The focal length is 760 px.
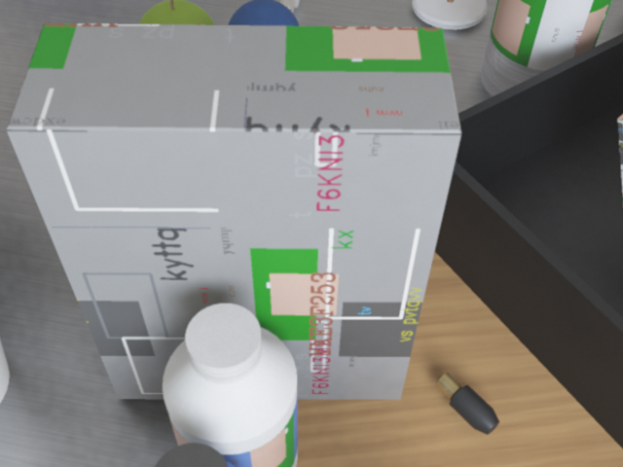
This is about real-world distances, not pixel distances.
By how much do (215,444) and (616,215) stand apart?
1.053 ft

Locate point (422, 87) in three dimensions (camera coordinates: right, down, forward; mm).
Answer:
(40, -53, 275)

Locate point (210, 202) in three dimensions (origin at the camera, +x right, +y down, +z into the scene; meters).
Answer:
(-0.038, -0.012, 0.290)

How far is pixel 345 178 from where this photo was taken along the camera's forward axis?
0.915 ft

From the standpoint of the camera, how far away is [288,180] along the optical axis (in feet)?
0.918

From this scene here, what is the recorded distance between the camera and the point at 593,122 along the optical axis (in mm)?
558

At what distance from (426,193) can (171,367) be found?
0.135 metres

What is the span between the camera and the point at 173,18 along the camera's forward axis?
0.545 m

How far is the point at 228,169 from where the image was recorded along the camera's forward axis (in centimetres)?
27.5

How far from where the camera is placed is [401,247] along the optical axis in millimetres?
312

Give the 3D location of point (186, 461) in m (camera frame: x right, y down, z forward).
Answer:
(-0.048, 0.087, 0.290)

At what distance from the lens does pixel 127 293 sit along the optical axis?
338 millimetres

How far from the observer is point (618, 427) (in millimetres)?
400

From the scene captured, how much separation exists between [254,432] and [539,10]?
346 mm

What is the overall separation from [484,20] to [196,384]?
451 mm

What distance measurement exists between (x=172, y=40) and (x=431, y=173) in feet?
0.362

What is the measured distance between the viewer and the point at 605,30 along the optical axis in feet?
2.078
